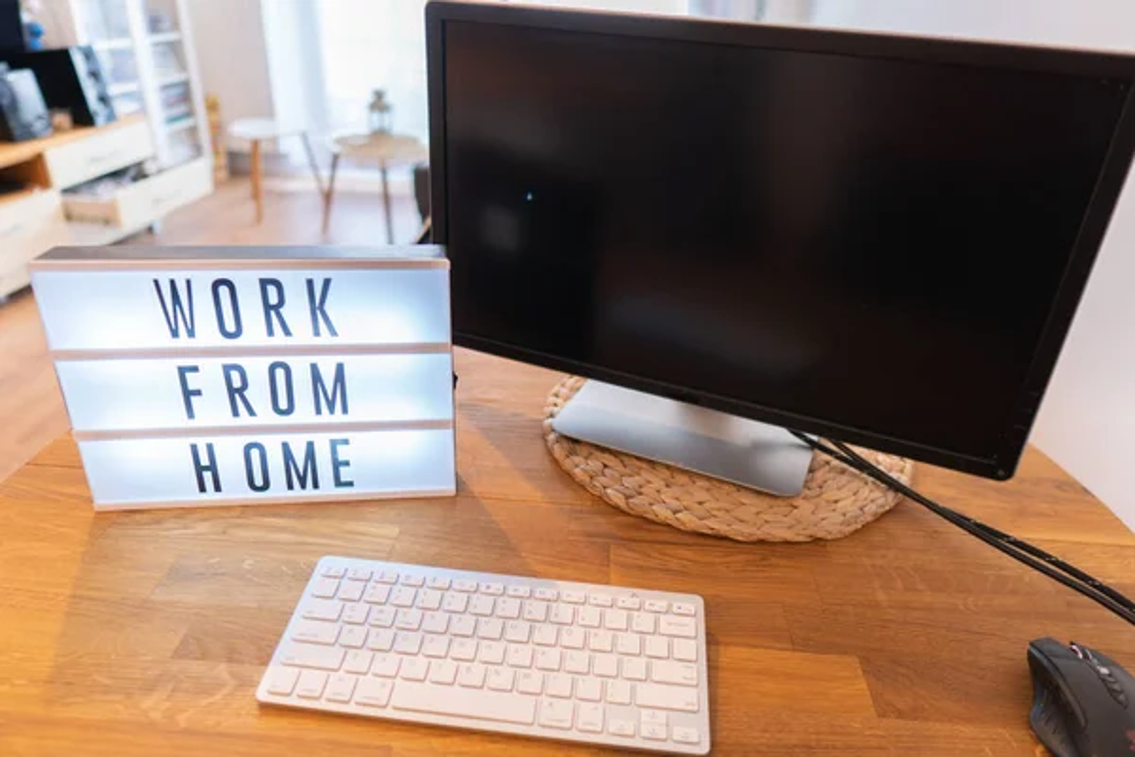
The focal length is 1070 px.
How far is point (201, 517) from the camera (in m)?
0.902
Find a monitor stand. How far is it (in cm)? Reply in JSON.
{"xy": [687, 438], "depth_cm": 98.6}
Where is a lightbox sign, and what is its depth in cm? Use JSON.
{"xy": [252, 371], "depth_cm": 87.0}
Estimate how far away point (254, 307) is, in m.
0.849
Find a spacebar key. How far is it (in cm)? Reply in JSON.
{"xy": [464, 703], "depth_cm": 74.0}
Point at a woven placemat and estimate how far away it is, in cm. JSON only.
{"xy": [721, 498], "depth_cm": 92.8}
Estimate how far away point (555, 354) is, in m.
0.973
